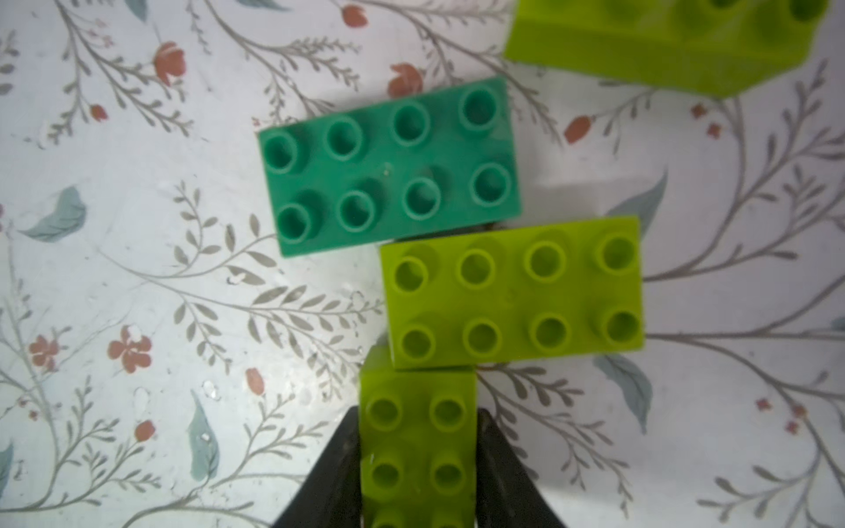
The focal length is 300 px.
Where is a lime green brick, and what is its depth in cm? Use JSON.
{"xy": [416, 461], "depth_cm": 7.7}
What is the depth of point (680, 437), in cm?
9.3
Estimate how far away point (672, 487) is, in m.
0.095
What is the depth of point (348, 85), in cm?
9.2
